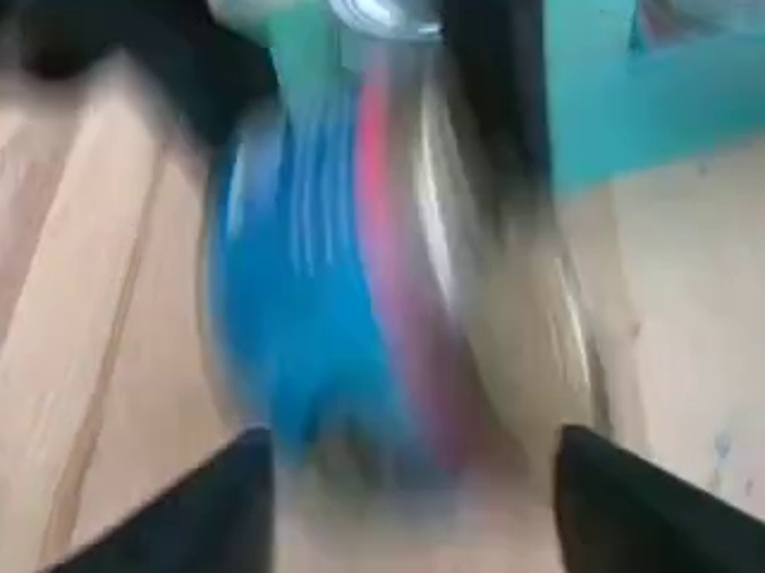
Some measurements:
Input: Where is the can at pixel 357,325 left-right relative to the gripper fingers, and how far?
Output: Left: 0.7 cm.
